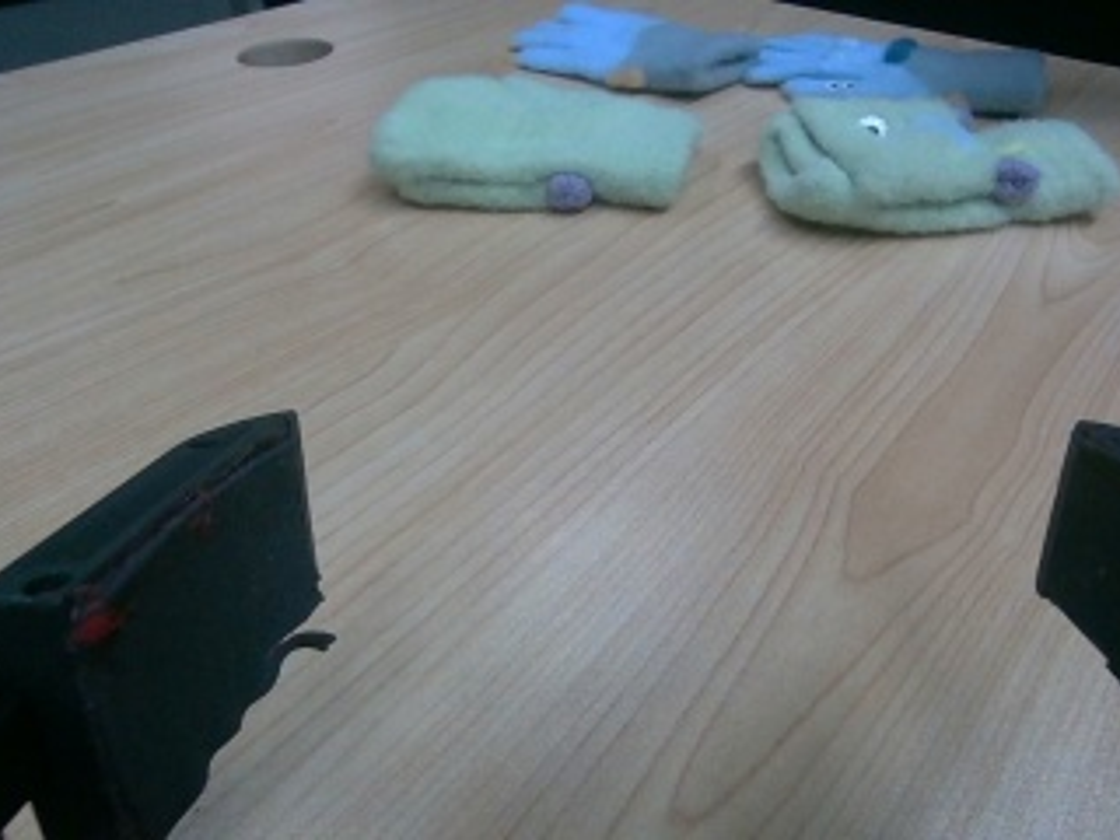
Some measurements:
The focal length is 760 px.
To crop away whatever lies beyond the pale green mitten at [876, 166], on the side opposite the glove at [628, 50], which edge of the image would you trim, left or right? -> Right
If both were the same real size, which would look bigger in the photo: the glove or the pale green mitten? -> The pale green mitten
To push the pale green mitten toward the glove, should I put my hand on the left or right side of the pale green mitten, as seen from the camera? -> Right
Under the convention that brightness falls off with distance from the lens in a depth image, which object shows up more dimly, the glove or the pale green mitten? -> The glove
